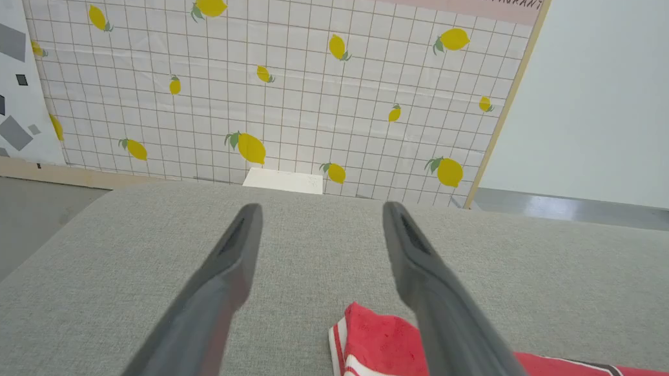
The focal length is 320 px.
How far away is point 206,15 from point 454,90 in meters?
0.649

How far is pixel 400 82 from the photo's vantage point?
0.827 meters

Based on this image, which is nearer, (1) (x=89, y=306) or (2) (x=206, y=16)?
(1) (x=89, y=306)

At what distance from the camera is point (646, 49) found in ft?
3.132

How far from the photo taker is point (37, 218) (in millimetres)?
816

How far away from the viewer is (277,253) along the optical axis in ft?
1.003

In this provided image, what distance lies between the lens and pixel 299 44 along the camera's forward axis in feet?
2.522

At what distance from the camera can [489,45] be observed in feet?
2.608

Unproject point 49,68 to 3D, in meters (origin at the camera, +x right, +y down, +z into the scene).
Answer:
(-0.758, -0.322, 0.755)

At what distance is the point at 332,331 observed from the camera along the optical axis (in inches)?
9.14

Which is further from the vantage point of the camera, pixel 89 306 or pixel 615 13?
pixel 615 13

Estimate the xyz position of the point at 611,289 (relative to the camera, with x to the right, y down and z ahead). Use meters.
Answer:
(0.283, 0.104, 0.330)

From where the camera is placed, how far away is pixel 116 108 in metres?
0.821

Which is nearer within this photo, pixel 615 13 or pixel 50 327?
pixel 50 327

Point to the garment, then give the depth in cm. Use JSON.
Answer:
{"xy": [376, 344], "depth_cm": 21.6}

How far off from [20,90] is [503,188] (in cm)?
155.8

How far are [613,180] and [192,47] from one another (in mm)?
1465

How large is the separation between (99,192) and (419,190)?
1.015 metres
